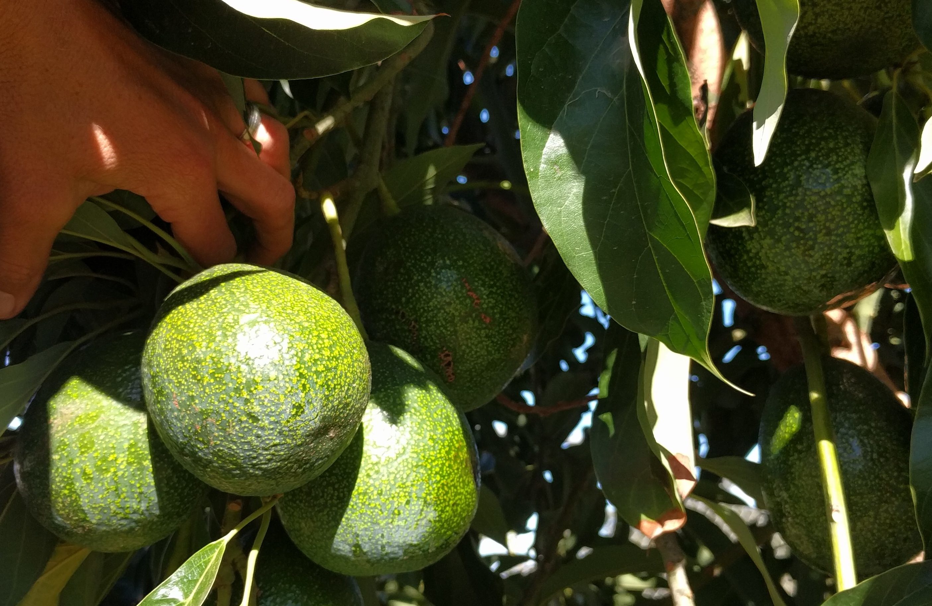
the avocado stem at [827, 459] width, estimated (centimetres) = 0.8
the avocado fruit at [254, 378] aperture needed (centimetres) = 8.5
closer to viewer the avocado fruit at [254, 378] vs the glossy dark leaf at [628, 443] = avocado fruit
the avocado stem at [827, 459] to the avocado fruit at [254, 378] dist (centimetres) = 23.7
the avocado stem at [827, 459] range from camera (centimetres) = 48.1
